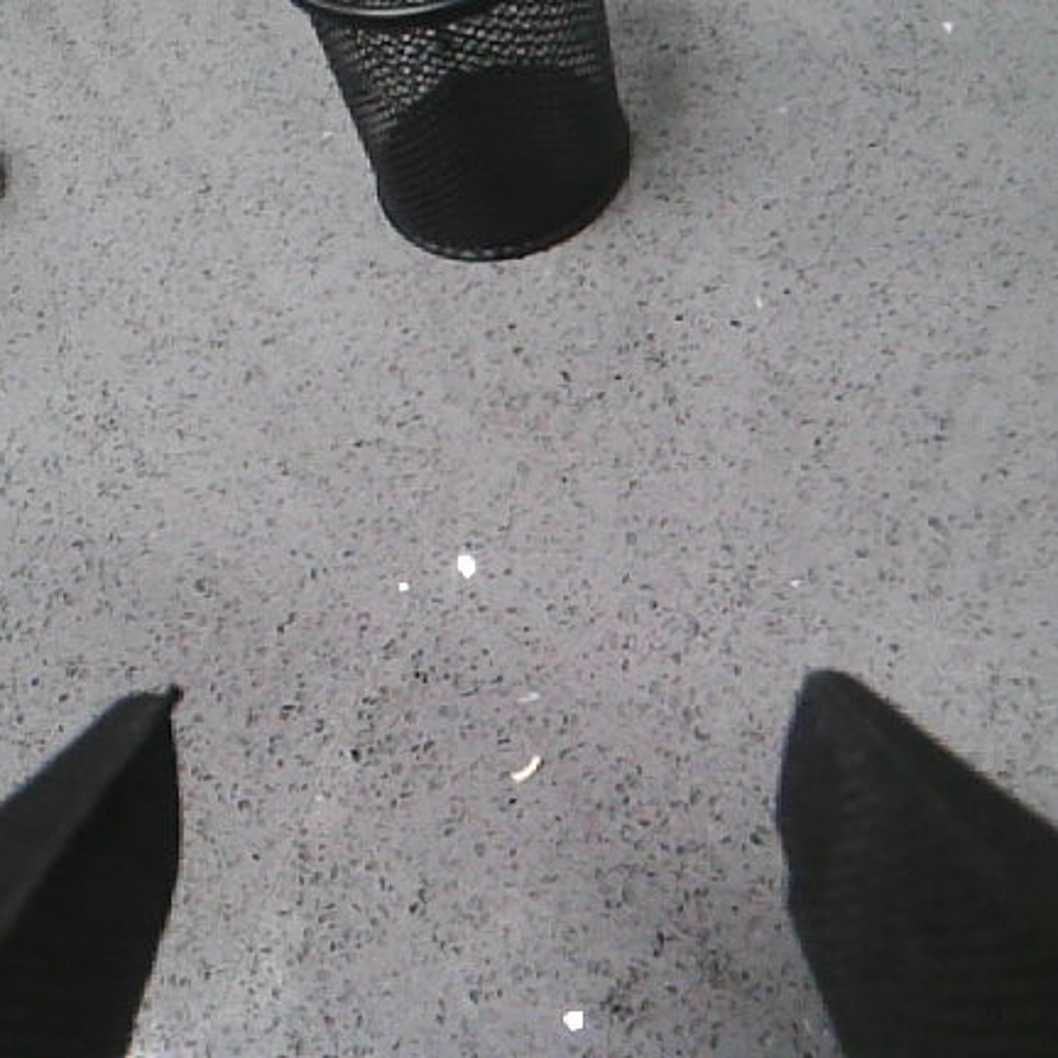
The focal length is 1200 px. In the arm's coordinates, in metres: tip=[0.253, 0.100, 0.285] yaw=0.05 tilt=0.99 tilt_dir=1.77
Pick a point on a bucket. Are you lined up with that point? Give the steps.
Bucket: pixel (456, 67)
Going straight down, the gripper lands at: (667, 1041)
Offset right in the image ≈ -0.021 m
Offset up in the image ≈ 0.207 m
Image right, in the arm's axes = (cos(yaw), sin(yaw)) = (cos(0.05), sin(0.05)) = (0.999, 0.050)
Image up, in the arm's axes = (-sin(yaw), cos(yaw)) = (-0.050, 0.999)
Move = offset right × image right + offset up × image up = -0.021 × (0.999, 0.050) + 0.207 × (-0.050, 0.999) = (-0.031, 0.206) m
New position = tip + move = (0.253, 0.100) + (-0.031, 0.206) = (0.222, 0.306) m
Length of the move = √((-0.031)² + 0.206²) = 0.208 m
Lined up (within 0.02 m)? 0.208 ≥ 0.02, so no
